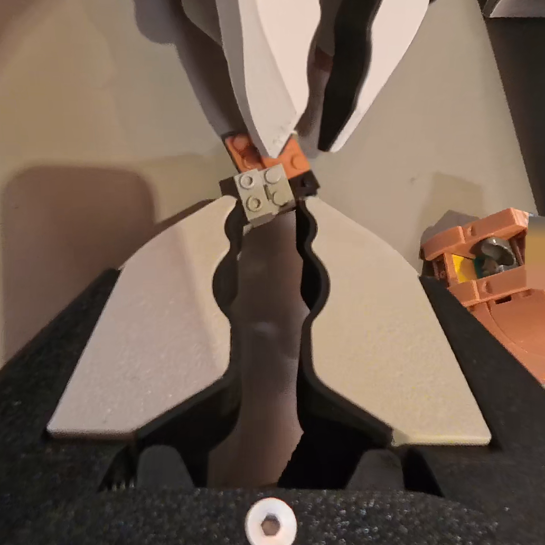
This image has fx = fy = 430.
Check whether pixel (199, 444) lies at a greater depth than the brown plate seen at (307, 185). no
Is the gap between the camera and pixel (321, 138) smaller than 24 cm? yes
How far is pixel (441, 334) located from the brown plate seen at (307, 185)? around 8.7 cm
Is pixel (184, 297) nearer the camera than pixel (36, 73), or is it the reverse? pixel (184, 297)
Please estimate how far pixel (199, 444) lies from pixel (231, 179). around 9.6 cm
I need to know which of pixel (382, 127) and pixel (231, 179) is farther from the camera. pixel (382, 127)
